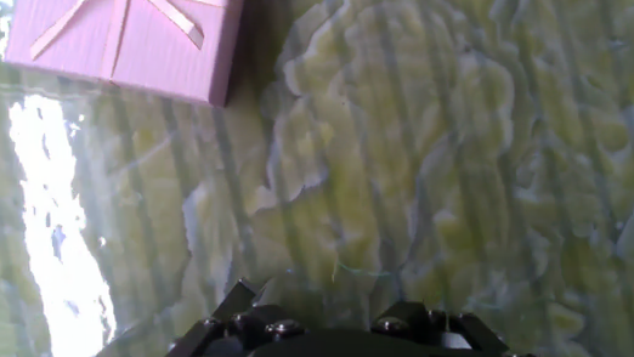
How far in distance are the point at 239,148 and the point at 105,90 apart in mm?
126

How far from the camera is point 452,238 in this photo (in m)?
0.485

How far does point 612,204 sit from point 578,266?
0.064 meters

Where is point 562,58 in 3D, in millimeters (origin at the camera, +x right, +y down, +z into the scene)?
(222, -108, 483)

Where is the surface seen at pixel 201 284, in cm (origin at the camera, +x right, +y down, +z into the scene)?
(-10.0, 9.2, 48.8)

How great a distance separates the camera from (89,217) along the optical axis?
1.601 ft

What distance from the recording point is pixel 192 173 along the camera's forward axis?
19.17 inches

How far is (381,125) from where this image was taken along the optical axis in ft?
1.591

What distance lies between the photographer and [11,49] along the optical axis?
0.411 meters

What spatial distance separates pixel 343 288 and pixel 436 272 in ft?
0.276

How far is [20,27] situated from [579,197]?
1.557 feet

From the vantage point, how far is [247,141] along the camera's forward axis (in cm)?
48.6

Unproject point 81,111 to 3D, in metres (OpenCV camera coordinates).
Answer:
(-0.202, -0.059, 0.487)

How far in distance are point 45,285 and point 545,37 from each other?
48.9cm

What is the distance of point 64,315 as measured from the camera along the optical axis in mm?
489

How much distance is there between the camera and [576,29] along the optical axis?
482 mm

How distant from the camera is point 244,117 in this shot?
0.486m

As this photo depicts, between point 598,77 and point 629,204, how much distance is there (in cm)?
11.8
